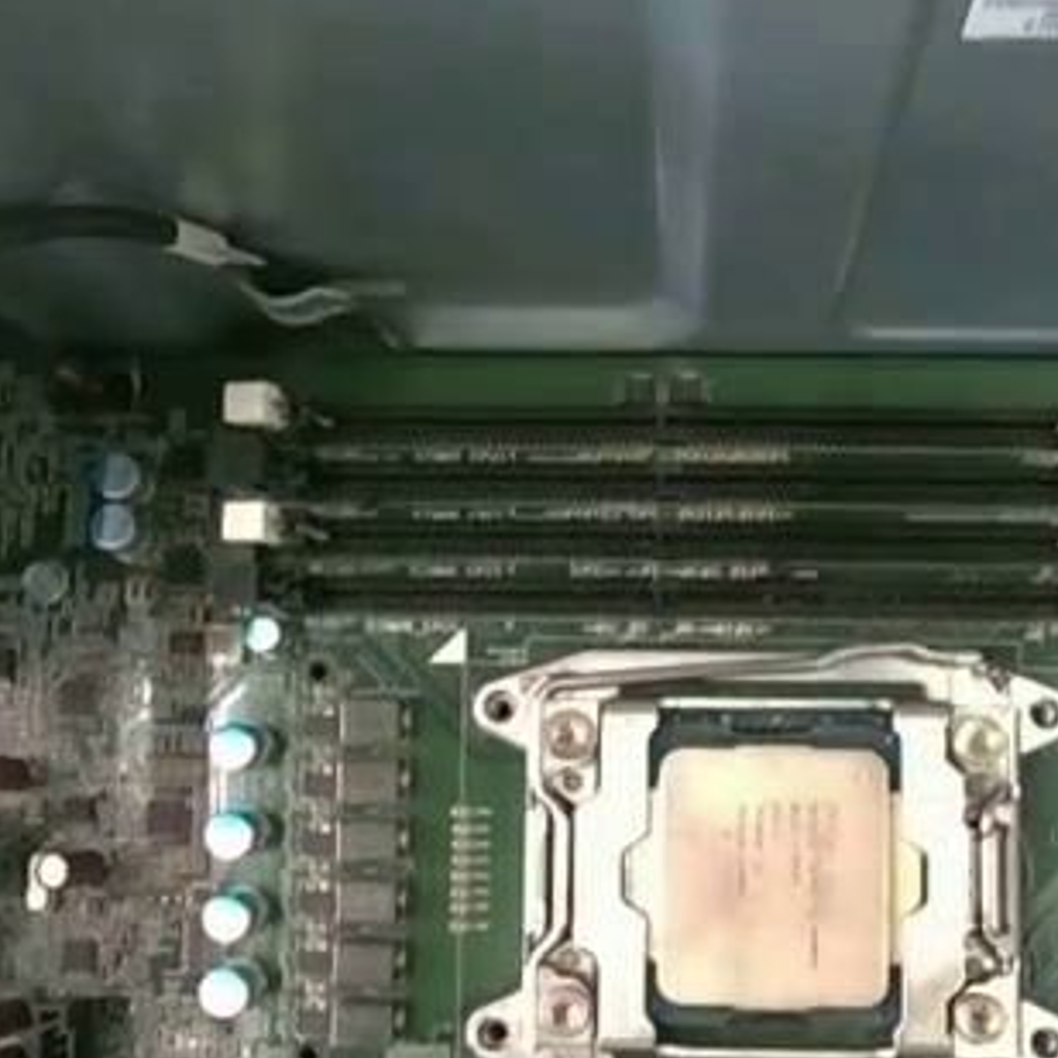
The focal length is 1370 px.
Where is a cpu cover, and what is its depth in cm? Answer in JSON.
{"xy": [970, 860], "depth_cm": 22.7}
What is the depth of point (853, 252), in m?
0.201
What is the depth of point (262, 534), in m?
0.222
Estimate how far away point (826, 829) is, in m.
0.227
